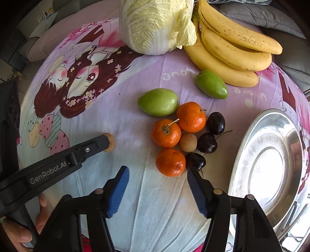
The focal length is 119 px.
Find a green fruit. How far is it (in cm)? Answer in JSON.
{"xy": [158, 104], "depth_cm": 14.4}
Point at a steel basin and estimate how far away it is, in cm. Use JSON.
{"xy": [242, 155], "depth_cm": 12.1}
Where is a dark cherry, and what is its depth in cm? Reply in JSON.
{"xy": [196, 161], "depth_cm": 13.9}
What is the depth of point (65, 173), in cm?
6.3
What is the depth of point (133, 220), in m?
0.147
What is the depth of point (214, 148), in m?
0.144
